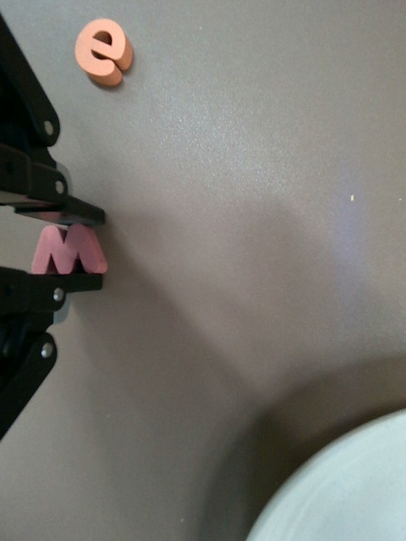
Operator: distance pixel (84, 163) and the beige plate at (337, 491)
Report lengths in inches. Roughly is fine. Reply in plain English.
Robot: Roughly 7 inches.
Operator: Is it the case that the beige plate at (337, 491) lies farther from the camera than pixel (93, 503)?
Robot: No.
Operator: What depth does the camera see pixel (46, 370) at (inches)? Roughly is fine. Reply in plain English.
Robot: Approximately 4 inches.
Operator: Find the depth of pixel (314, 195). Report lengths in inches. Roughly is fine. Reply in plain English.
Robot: Around 5 inches.
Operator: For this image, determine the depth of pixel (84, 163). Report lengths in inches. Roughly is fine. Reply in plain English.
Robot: I'd estimate 6 inches.
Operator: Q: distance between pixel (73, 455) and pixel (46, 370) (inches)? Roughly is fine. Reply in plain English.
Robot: It's about 3 inches.
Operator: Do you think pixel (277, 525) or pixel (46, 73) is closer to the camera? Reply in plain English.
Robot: Pretty sure it's pixel (277, 525).
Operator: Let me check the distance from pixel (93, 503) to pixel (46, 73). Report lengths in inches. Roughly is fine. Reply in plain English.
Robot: My estimate is 8 inches.
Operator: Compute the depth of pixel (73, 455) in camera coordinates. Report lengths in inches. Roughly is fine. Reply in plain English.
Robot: 6 inches or so.
